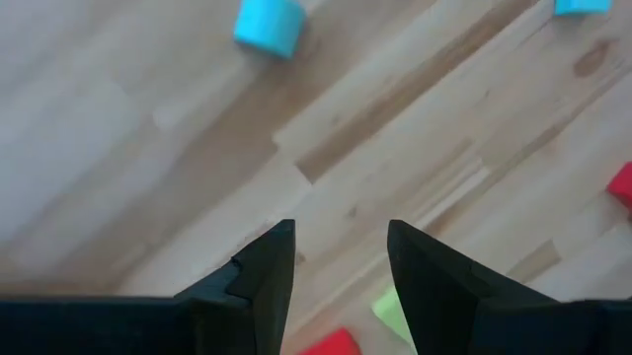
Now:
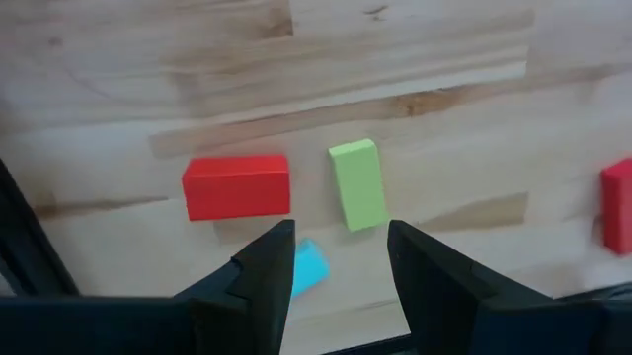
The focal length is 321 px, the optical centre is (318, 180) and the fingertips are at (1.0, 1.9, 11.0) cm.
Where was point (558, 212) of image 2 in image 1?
[589, 235]
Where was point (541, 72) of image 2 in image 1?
[500, 165]
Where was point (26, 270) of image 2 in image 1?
out of view
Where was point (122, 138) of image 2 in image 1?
out of view
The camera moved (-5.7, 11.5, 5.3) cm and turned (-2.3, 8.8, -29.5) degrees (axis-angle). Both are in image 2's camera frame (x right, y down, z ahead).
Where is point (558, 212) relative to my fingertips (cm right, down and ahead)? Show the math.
Match in image 1: (589, 235)
Lens distortion: small
With the camera's turn undone = (589, 235) rotated by (2.3, -8.8, 29.5) degrees = (463, 319)
Parallax in y = 319 - 212 = 107 px
Pixels from centre = 319 - 180 = 139 px
Depth = (focal length * move down - pixels from centre * move ahead) / parallax = (321 * 11.5 - 139 * 5.3) / 107 = (3691.5 - 736.7) / 107 = 2954.8 / 107 = 27.6 cm
Right of the camera: about 21.0 cm
Down from the camera: about 2.8 cm
From the fingertips = (right, down, depth) - fingertips = (21.0, 2.8, 27.6) - (1.0, 1.9, 11.0) = (20.0, 0.9, 16.6) cm
Would the fingertips close on that exact spot? no
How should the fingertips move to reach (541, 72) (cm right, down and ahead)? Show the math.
Match in image 1: (500, 165)
Lens distortion: small
With the camera's turn undone = (500, 165) rotated by (2.3, -8.8, 29.5) degrees = (430, 227)
Parallax in y = 227 - 72 = 155 px
Pixels from centre = 227 - 180 = 47 px
Depth = (focal length * move down - pixels from centre * move ahead) / parallax = (321 * 11.5 - 47 * 5.3) / 155 = (3691.5 - 249.1) / 155 = 3442.4 / 155 = 22.2 cm
Right of the camera: about 15.7 cm
Down from the camera: about -7.6 cm
From the fingertips = (right, down, depth) - fingertips = (15.7, -7.6, 22.2) - (1.0, 1.9, 11.0) = (14.7, -9.5, 11.2) cm
Would the fingertips close on that exact spot? no
